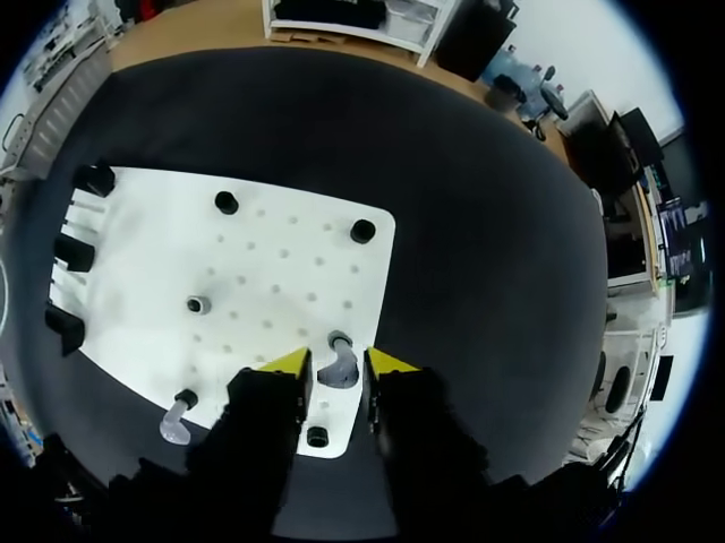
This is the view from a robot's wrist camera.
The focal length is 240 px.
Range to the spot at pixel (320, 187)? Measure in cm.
roughly 14.6 cm

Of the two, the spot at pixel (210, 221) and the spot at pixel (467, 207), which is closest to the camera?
the spot at pixel (210, 221)

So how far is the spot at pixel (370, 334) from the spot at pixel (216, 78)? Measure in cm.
roughly 26.1 cm

